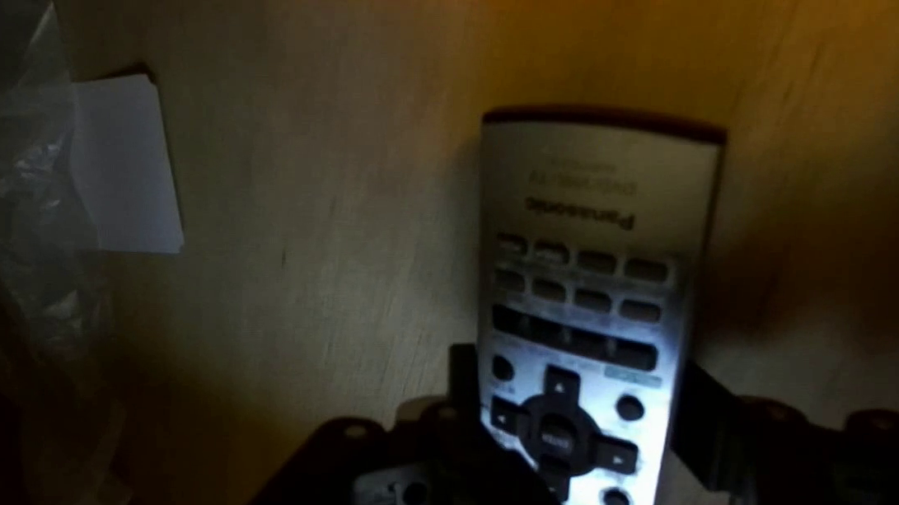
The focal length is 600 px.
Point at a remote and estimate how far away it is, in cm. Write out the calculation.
Location: (584, 231)
Opposite edges: (478, 293), (691, 329)
Apparent size = √((691 − 478)² + (329 − 293)²) = 216 px
Real size ≈ 4.7 cm
Depth = focal length × real size / apparent size = 600 × 4.7 / 216 = 13.1 cm
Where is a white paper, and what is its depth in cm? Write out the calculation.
Location: (127, 165)
Opposite edges: (105, 79), (136, 251)
Apparent size = √((136 − 105)² + (251 − 79)²) = 175 px
Real size ≈ 5.9 cm
Depth = focal length × real size / apparent size = 600 × 5.9 / 175 = 20.2 cm
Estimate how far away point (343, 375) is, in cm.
20.5
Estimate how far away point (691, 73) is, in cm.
13.7
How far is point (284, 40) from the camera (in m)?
0.17
